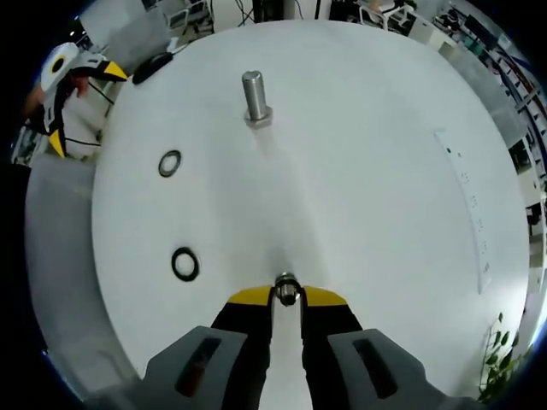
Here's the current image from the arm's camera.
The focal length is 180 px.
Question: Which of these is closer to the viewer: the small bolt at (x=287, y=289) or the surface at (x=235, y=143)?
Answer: In this photo, of the small bolt at (x=287, y=289) and the surface at (x=235, y=143), the one closer to the camera is the small bolt at (x=287, y=289).

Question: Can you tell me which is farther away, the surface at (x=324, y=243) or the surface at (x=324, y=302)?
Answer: Measured from the camera, the farther of the surface at (x=324, y=243) and the surface at (x=324, y=302) is the surface at (x=324, y=243).

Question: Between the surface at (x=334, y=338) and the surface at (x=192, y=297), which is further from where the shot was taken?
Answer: Between the surface at (x=192, y=297) and the surface at (x=334, y=338), the one lying at greater depth is the surface at (x=192, y=297).

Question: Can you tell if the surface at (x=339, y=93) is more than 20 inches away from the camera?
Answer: Nope.

